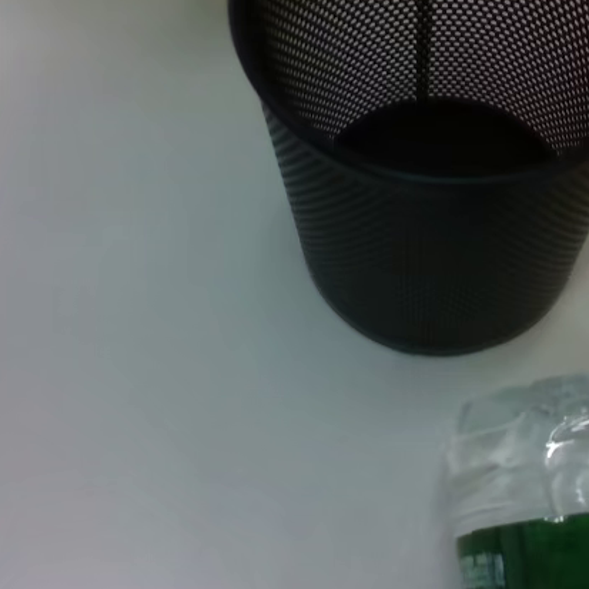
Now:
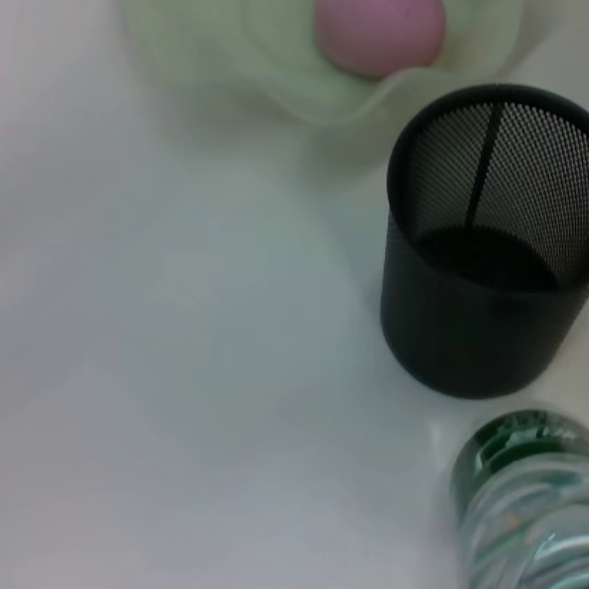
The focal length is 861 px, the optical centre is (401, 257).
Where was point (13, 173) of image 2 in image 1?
out of view
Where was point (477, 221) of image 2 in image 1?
[433, 90]
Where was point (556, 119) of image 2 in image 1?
out of view
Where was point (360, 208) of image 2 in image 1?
hidden
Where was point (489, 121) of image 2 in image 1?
out of view
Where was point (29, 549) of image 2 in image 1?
out of view
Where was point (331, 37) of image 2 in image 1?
out of view
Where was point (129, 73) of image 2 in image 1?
out of view
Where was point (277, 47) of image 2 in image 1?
out of view
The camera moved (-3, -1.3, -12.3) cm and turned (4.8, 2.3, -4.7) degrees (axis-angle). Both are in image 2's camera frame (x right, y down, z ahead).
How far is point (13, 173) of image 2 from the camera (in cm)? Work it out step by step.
In image 1: out of view, so can't triangulate
Depth by eye ≈ 39.0 cm
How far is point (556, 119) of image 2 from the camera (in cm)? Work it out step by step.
In image 1: out of view, so can't triangulate
Depth by eye ≈ 30.6 cm
